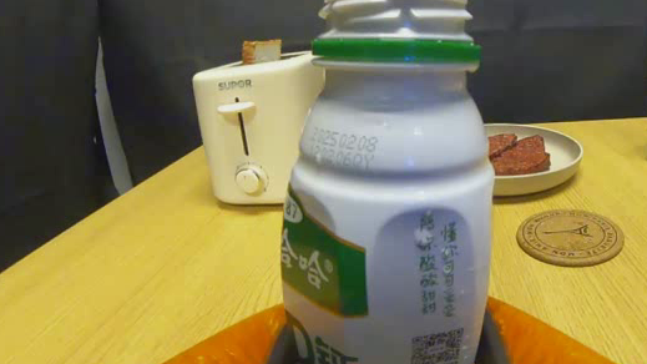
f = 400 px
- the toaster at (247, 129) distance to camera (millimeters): 353
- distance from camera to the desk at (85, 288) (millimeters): 272
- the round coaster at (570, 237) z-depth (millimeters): 265
